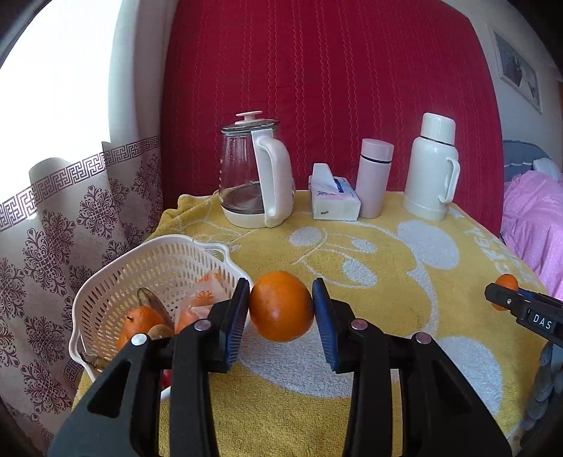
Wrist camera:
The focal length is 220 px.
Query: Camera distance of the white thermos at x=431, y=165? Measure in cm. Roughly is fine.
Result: approx. 37 centimeters
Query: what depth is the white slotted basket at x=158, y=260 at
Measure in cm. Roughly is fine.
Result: approx. 23 centimeters
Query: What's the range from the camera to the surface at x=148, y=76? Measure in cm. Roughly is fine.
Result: approx. 56 centimeters
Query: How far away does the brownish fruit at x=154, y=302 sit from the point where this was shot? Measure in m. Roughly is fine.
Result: approx. 0.19 meters
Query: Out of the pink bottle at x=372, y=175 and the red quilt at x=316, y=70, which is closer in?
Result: the pink bottle
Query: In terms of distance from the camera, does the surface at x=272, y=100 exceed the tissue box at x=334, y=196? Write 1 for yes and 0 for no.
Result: 1
